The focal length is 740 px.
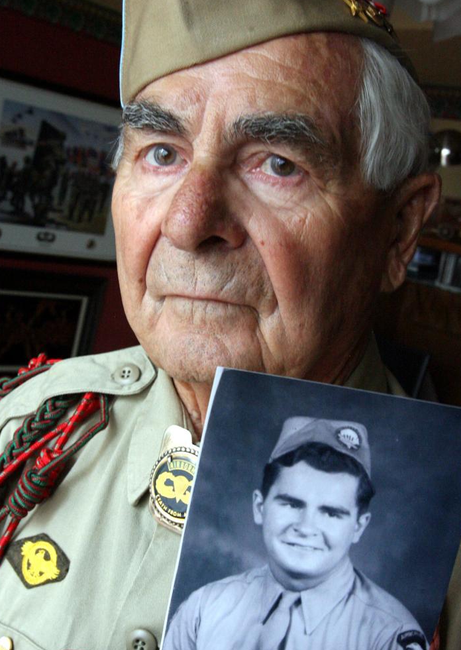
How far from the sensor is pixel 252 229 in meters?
0.72

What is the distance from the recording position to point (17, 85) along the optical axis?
7.94 ft

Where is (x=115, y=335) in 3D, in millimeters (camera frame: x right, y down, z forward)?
(-460, 43, 2974)

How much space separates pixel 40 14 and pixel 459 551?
7.42 feet

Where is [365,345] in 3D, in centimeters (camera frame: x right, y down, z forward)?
(15, 2, 85)

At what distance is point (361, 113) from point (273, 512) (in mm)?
432

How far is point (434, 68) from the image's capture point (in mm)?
3119

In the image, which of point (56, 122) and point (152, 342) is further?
point (56, 122)

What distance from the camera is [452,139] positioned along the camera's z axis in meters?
2.27

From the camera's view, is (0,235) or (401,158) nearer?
(401,158)

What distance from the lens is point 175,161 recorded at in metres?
0.77

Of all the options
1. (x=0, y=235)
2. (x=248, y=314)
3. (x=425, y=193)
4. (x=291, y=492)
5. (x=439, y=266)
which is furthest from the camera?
(x=439, y=266)

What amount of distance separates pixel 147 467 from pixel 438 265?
3.35 meters

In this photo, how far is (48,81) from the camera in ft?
8.26

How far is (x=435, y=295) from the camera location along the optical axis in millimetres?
3934

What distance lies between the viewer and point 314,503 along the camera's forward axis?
0.50 m

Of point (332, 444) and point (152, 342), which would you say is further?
point (152, 342)

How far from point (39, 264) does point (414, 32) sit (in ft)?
5.03

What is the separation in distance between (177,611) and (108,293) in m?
2.44

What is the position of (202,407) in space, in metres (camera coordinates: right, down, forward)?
(-0.03, 0.09, 0.81)

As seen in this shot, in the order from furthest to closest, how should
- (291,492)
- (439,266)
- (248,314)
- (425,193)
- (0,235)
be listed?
(439,266) > (0,235) > (425,193) > (248,314) > (291,492)

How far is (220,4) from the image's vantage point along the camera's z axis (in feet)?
2.49

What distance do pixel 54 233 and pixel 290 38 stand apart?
203 centimetres
